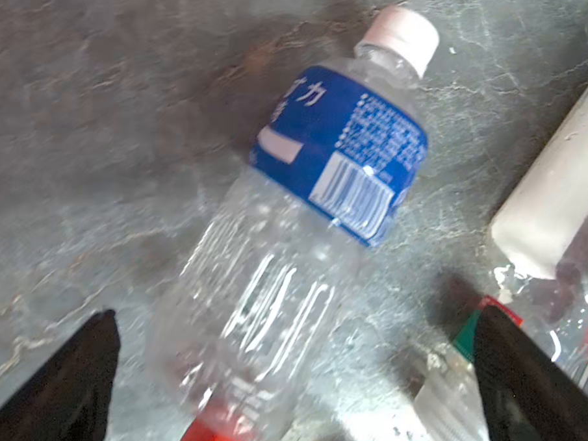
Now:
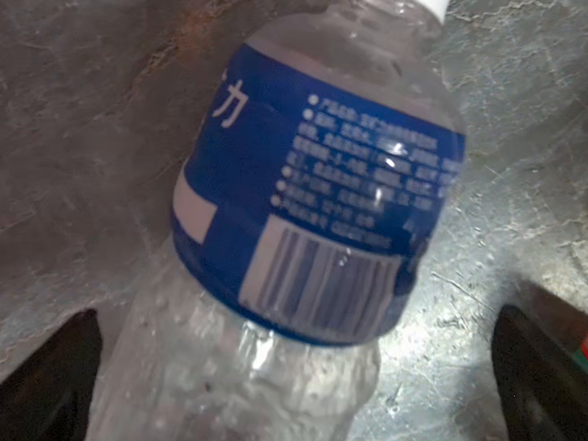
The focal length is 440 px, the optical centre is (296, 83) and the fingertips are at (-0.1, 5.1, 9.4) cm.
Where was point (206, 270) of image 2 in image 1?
[289, 180]
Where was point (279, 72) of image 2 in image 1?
[343, 80]
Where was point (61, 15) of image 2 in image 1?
[172, 30]
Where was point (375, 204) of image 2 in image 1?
[387, 156]
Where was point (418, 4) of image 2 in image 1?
[410, 67]
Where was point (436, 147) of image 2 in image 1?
[418, 136]
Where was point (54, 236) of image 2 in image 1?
[135, 177]
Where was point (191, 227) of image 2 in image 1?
[283, 155]
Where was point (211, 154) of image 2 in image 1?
[295, 119]
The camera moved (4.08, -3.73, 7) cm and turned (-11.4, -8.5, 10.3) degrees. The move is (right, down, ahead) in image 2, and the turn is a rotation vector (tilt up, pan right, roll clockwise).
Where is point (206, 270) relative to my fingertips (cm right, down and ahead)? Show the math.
In image 1: (289, 180)
Lens distortion: small
With the camera's turn undone = (289, 180) rotated by (11.4, 8.5, -10.3) degrees = (363, 86)
Disparity in y = 86 − 270 = -184 px
Pixels from centre = 86 − 83 = 3 px
Depth = (focal length × move down − pixels from centre × move ahead) / disparity = (440 × (-3.73) − 3 × 7) / (-184) = (-1641.2 − 21) / (-184) = -1662.2 / (-184) = 9.0 cm
Right of the camera ≈ -1.8 cm
Down from the camera ≈ 3.6 cm
Offset = (right, down, depth) − fingertips = (-1.8, 3.6, 9.0) − (-0.1, 5.1, 9.4) = (-1.7, -1.5, -0.4) cm
Would the fingertips close on that exact spot? maybe
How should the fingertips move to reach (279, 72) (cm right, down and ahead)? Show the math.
In image 1: (343, 80)
Lens distortion: small
With the camera's turn undone = (343, 80) rotated by (11.4, 8.5, -10.3) degrees = (403, -25)
Disparity in x = 403 − 279 = 124 px
Pixels from centre = 403 − 296 = 107 px
Depth = (focal length × move right − pixels from centre × move ahead) / disparity = (440 × 4.08 − 107 × 7) / 124 = (1795.2 − 749) / 124 = 1046.2 / 124 = 8.4 cm
Right of the camera = (x − centre x) × depth / focal length = (279 − 296) × 8.4 / 440 = -0.3 cm
Down from the camera = (y − centre y) × depth / focal length = (72 − 83) × 8.4 / 440 = -0.2 cm
Offset = (right, down, depth) − fingertips = (-0.3, -0.2, 8.4) − (-0.1, 5.1, 9.4) = (-0.2, -5.3, -1.0) cm
Would the fingertips close on that exact spot? no
